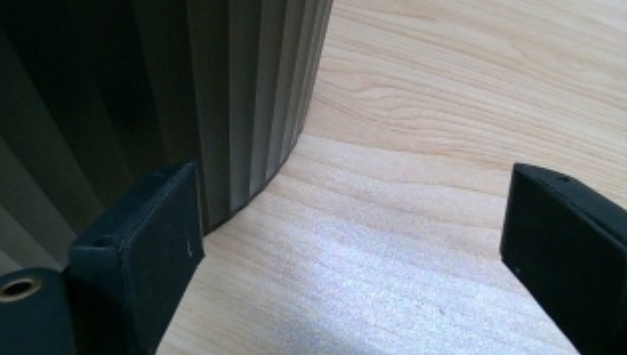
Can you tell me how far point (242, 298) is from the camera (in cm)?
14.0

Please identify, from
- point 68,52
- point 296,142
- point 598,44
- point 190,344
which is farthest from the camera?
point 598,44

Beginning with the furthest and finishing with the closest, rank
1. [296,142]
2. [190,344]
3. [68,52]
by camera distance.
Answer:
[296,142] > [190,344] > [68,52]

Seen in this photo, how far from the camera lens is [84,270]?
2.45 inches

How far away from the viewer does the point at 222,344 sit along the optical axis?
132mm

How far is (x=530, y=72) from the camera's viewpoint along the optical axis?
0.726 ft

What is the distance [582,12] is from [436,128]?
6.06 inches

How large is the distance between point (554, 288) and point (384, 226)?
0.082 meters

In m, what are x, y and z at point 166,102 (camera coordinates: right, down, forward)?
(-0.031, -0.016, 0.091)

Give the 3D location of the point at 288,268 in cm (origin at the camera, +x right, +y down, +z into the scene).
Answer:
(-0.8, 3.0, 14.8)

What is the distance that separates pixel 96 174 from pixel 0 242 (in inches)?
1.32

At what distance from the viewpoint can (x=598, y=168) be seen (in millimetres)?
188

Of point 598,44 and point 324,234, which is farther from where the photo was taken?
point 598,44

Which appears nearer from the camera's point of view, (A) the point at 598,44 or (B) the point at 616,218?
(B) the point at 616,218

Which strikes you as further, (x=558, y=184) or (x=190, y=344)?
(x=190, y=344)

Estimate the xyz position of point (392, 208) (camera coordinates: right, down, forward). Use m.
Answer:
(0.030, 0.012, 0.166)

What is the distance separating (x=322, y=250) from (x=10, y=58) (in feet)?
0.359

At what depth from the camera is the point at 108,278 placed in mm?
63

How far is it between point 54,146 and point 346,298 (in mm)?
97

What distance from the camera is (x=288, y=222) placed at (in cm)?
15.8

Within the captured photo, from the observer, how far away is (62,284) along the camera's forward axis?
0.062 metres

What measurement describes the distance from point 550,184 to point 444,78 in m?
0.140

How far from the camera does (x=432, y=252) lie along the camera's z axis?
15.7 centimetres
